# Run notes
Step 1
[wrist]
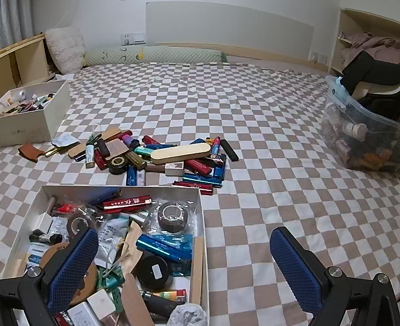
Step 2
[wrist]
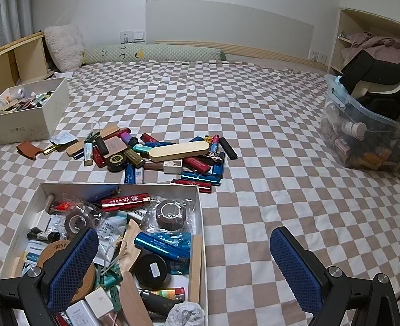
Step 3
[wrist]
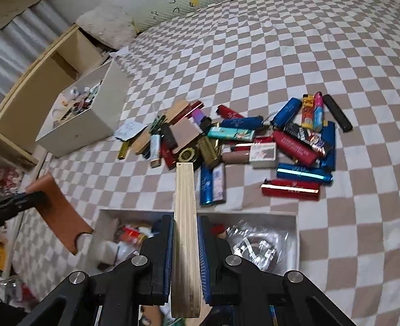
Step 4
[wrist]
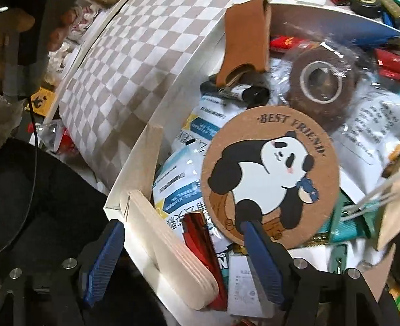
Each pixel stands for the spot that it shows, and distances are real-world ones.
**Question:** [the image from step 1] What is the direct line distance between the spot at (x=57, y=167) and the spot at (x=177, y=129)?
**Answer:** roughly 34.9 centimetres

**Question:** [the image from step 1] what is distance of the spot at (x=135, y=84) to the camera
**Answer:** roughly 84.8 centimetres

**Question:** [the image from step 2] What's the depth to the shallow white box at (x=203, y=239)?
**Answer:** roughly 25.9 centimetres

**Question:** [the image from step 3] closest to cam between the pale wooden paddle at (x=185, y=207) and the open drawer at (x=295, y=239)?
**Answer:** the pale wooden paddle

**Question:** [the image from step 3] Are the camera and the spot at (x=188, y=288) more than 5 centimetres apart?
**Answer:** yes

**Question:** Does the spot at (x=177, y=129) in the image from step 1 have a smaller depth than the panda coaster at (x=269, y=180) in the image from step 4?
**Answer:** no

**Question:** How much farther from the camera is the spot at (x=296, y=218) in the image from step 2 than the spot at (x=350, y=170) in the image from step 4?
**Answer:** 25.1 centimetres

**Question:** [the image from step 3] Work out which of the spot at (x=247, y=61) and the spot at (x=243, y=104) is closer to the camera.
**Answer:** the spot at (x=243, y=104)

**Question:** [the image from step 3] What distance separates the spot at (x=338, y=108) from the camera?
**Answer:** roughly 26.9 centimetres

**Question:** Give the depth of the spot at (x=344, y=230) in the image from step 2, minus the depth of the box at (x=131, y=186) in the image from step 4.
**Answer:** 12.5 centimetres

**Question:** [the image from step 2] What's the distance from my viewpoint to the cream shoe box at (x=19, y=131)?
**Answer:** roughly 44.8 centimetres

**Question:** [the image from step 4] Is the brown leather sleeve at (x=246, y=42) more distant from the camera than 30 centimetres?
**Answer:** no

